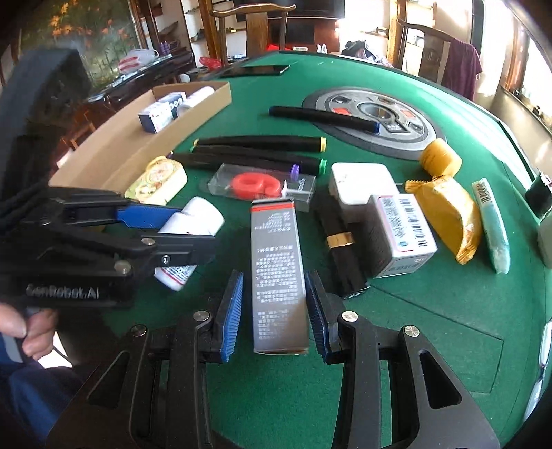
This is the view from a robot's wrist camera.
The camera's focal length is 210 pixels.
Length of the straight line joining the spot at pixel (x=127, y=230) and the point seen at (x=278, y=276)?

Roughly 164 mm.

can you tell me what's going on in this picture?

a black gripper is reaching over a green table covered in small items like little boxes, dark tubes and a yellow packet. a slim box with printed text sits between its fingers, and there's an open cardboard box off to the left. some wooden chairs are in the background.

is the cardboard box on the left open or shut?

it's open

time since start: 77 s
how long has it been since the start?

77 seconds

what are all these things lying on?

they're on a green table top.

